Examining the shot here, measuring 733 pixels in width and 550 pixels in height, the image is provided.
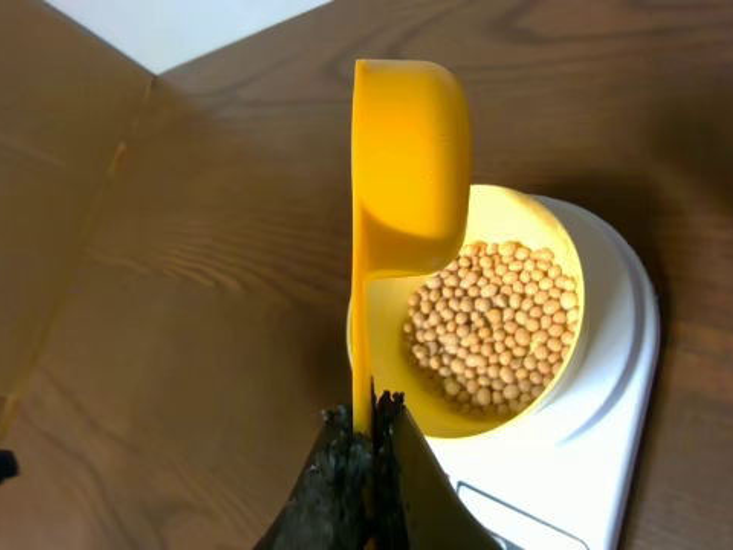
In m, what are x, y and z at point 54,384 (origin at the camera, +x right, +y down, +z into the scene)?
(-0.455, 0.159, 0.706)

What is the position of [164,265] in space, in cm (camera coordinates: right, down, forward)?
(-25.2, -1.2, 61.0)

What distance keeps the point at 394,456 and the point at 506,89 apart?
1.112 feet

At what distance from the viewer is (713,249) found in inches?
9.52

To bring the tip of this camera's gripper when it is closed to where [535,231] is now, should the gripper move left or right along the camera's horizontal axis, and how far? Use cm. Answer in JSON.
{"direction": "right", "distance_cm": 8.1}

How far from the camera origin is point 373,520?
66mm

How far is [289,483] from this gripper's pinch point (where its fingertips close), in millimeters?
298

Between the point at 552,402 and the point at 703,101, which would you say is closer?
the point at 552,402

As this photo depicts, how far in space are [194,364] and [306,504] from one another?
1.503ft

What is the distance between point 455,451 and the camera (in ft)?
0.87

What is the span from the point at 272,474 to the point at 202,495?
0.09 meters

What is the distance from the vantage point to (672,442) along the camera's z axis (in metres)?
0.23

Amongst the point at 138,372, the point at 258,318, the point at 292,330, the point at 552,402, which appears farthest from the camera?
the point at 138,372

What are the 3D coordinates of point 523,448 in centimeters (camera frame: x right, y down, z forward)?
(7.6, 8.5, 24.4)

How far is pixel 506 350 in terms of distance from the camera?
242 mm

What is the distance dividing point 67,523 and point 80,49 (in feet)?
2.33

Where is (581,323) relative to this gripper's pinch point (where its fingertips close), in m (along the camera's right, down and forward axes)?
(0.082, -0.016, 0.091)

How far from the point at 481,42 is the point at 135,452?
1.674 feet

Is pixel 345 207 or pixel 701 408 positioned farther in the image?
pixel 345 207

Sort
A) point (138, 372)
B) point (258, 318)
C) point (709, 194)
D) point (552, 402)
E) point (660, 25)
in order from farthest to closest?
point (138, 372) > point (258, 318) > point (660, 25) > point (709, 194) > point (552, 402)

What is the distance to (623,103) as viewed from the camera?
296 mm

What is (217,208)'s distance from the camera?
1.866 ft

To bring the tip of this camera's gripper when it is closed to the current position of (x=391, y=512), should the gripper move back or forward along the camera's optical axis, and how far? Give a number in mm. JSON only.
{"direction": "back", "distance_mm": 30}

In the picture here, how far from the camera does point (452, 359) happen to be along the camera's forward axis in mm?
256

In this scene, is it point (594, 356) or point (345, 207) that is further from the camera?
point (345, 207)

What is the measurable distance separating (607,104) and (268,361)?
0.32 m

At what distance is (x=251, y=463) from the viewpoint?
39.5 centimetres
